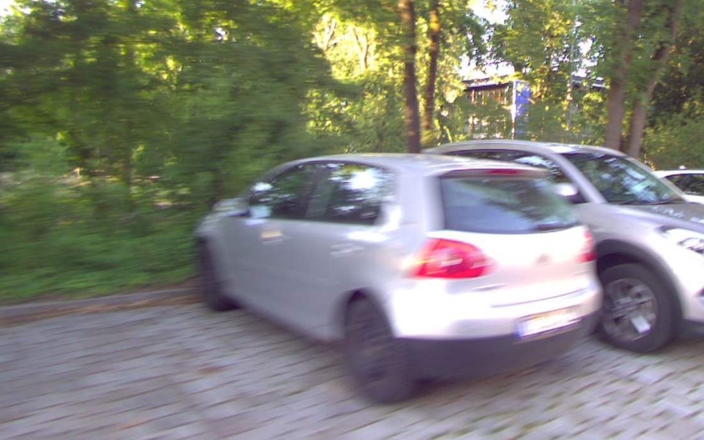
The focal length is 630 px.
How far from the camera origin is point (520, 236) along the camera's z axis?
3.66 m

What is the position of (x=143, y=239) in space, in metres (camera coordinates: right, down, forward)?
(-2.20, 0.19, 7.13)

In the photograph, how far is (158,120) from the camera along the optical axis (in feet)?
30.5

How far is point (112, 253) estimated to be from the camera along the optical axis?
6.61m

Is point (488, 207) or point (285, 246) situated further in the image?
point (285, 246)

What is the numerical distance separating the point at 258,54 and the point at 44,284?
412 cm

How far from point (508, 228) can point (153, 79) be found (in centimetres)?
712

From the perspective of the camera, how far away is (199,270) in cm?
630

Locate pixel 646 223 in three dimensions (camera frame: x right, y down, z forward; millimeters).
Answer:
(2310, 36, 4702)

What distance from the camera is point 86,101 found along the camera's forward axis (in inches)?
429

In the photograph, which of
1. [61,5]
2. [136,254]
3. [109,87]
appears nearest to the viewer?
[136,254]

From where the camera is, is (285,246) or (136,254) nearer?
(285,246)

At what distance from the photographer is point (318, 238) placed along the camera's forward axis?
4.39 meters

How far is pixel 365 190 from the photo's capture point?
14.8 feet

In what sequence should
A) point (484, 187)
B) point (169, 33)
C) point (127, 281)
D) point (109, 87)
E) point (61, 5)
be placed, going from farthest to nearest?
point (169, 33), point (109, 87), point (61, 5), point (127, 281), point (484, 187)

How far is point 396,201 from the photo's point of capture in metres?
3.88

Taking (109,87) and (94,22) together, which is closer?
(94,22)

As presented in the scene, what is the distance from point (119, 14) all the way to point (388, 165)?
6756mm

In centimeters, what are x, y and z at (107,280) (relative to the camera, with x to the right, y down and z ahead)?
(-227, 54, 636)

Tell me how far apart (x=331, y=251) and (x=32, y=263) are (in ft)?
11.9

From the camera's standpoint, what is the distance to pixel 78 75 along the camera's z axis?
8.41m

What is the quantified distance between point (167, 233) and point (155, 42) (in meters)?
4.38

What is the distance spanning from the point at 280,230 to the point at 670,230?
2.95 metres
